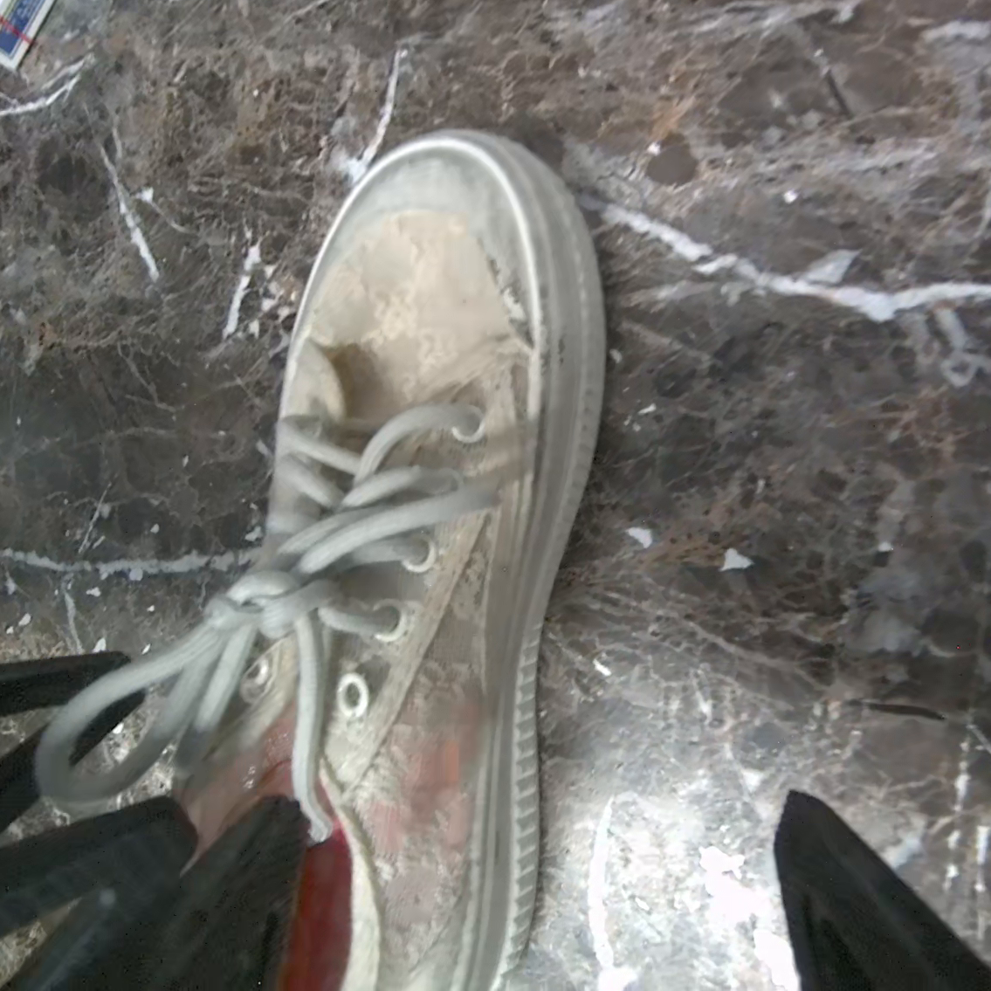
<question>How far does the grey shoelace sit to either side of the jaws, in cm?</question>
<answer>3.7 centimeters left</answer>
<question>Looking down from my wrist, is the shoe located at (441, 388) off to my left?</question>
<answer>Yes</answer>
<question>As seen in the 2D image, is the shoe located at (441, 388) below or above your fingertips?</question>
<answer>Above</answer>
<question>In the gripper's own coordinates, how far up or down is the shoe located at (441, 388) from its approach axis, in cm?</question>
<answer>3.9 centimeters up</answer>
